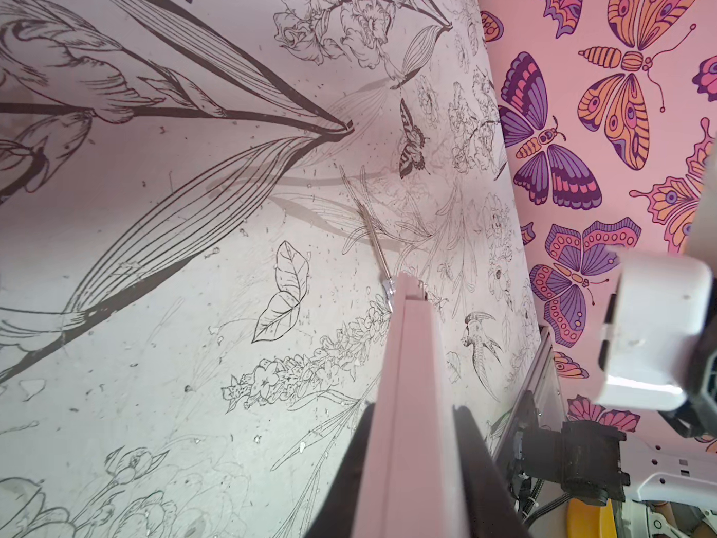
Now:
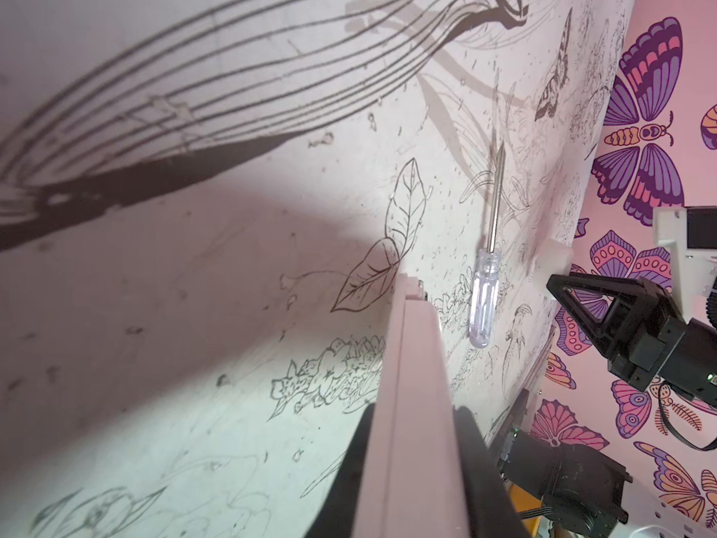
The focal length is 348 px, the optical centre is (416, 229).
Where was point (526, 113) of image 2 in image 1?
[387, 178]
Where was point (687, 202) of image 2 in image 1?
[597, 178]
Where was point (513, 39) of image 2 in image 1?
[346, 144]
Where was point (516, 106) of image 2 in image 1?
[373, 177]
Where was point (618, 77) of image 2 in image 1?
[504, 108]
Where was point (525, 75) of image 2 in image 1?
[371, 157]
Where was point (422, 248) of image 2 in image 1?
[318, 291]
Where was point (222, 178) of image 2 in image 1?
[160, 286]
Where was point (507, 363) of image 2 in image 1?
[480, 366]
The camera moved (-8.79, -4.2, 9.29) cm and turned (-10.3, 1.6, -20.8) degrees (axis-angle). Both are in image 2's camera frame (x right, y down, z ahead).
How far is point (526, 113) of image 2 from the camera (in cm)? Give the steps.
In image 1: (387, 178)
Lens distortion: small, but non-square pixels can throw off triangulation
Depth by eye ≈ 25.0 cm
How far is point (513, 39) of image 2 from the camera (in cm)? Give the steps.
In image 1: (346, 144)
Lens distortion: small, but non-square pixels can throw off triangulation
Depth by eye ≈ 19.9 cm
